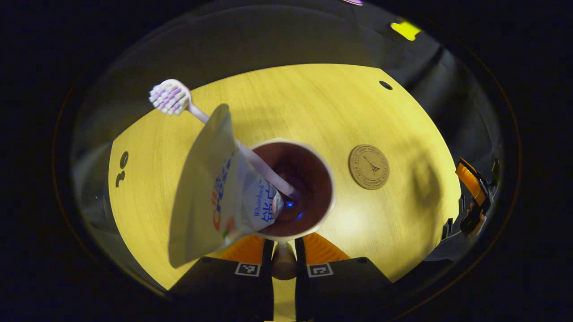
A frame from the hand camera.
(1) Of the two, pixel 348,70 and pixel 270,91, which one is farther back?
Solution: Of pixel 348,70 and pixel 270,91, the one sitting further away is pixel 348,70.
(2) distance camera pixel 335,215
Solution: Pixel 335,215 is at a depth of 19.8 cm.
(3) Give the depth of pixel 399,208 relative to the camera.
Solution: Pixel 399,208 lies at roughly 20.1 cm from the camera.
